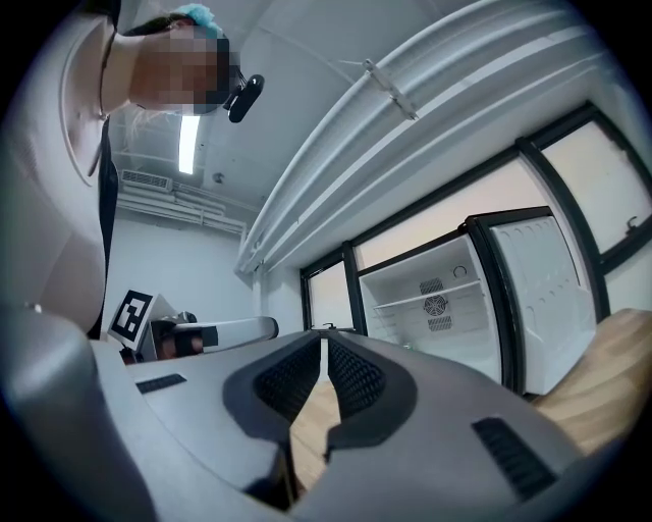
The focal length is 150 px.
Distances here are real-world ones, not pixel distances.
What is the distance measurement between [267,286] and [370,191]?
7.184 feet

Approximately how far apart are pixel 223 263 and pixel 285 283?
131.7 cm

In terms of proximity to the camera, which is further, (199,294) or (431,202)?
(199,294)

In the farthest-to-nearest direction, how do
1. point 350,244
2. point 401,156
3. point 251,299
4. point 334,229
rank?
point 251,299 > point 350,244 > point 334,229 > point 401,156

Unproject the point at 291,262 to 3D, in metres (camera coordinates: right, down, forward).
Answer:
(-0.480, 0.072, 2.086)

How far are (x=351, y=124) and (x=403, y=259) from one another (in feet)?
2.899

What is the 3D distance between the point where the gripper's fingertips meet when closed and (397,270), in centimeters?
48.2

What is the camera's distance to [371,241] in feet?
4.727

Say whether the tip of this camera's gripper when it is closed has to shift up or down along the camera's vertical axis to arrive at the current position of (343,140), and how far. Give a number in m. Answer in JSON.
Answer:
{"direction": "up", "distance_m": 0.808}

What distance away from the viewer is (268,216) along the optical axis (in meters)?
1.408

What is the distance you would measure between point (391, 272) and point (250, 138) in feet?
7.924

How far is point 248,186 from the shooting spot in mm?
2431

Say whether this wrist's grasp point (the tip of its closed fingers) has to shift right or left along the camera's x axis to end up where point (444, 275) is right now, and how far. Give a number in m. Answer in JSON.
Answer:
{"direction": "right", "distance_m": 0.452}

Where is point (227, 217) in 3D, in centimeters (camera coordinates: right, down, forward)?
(-181.3, -72.5, 250.3)

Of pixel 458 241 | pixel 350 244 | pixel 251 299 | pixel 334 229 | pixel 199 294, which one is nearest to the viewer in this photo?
pixel 458 241

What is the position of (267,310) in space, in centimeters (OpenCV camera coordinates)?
(-96.9, 86.8, 235.8)

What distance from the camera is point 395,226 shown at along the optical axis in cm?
125.7

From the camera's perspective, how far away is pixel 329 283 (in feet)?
5.761

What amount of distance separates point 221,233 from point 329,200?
2.312m

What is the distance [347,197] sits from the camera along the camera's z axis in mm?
1311

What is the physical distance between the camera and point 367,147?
2.818 ft

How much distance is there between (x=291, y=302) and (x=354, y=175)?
1683 millimetres

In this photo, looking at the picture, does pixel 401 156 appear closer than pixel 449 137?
No

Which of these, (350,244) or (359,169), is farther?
(350,244)

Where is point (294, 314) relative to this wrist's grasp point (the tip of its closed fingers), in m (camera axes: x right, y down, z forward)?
(-0.420, 0.713, 1.869)

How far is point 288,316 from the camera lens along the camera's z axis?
75.36 inches

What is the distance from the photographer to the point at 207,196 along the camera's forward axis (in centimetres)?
228.5
